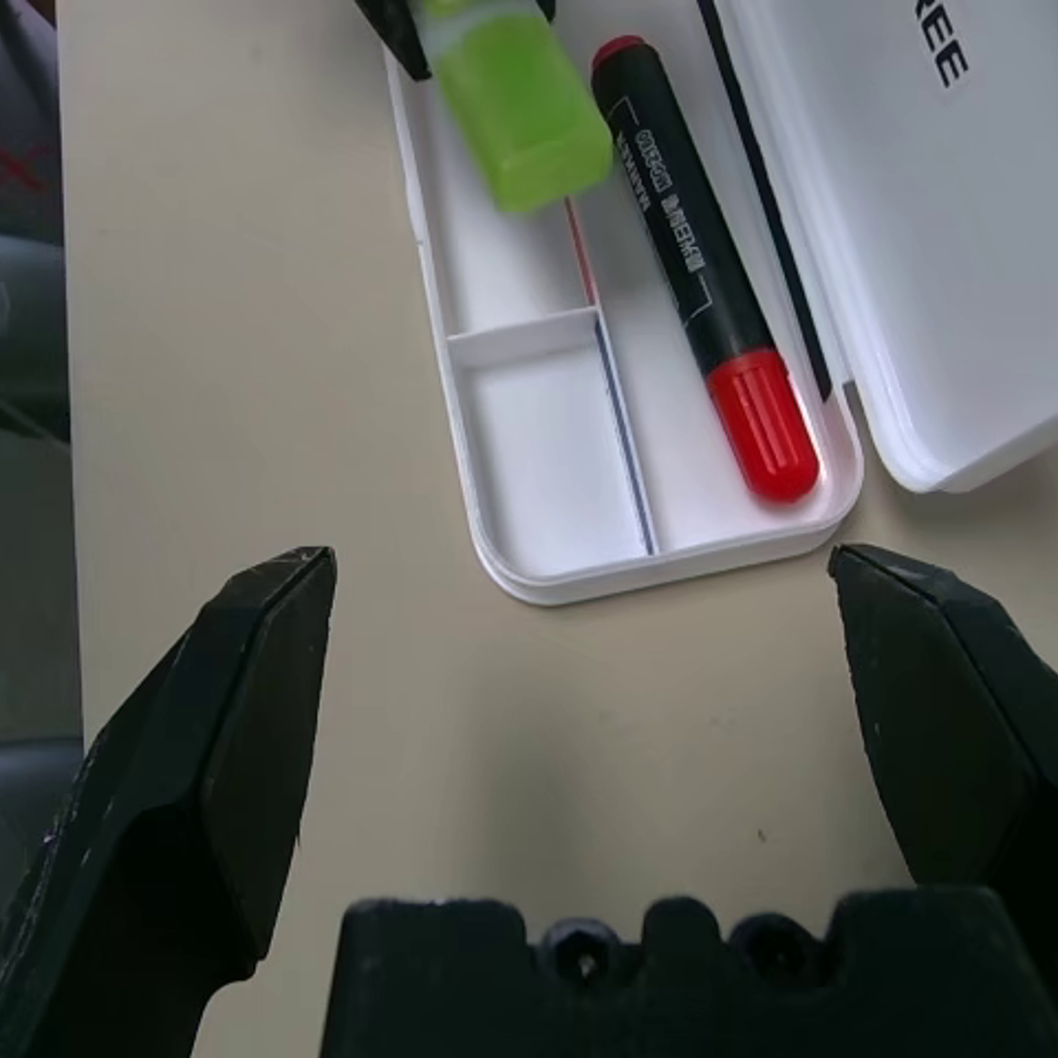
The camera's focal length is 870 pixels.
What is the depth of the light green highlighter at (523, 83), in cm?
17.8
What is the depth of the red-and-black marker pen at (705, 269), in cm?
20.0
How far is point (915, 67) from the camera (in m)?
0.166
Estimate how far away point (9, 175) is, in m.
1.086
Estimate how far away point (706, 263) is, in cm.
19.9
